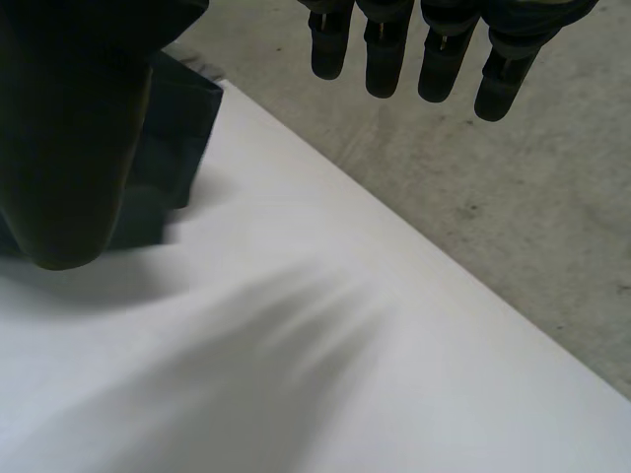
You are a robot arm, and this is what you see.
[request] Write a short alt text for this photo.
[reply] A dark robotic hand is held over a white surface, with a grey, concrete-like floor beyond its edge.
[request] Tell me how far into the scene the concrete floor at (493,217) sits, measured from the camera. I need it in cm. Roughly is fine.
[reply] about 54 centimetres
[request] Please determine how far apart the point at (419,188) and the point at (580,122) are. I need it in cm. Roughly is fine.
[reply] about 21 centimetres
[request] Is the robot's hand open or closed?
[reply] The hand looks open, with a wide gap between its thumb and its other fingers.
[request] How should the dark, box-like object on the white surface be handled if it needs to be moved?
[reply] Grip it gently by its sides and keep it away from the table edge.
